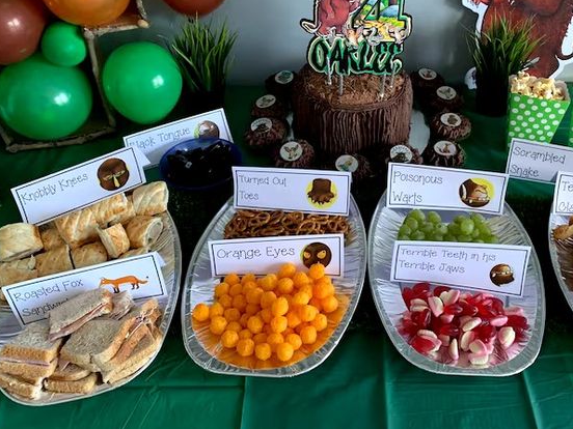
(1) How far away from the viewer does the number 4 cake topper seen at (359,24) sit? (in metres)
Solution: The depth is 1.107 metres.
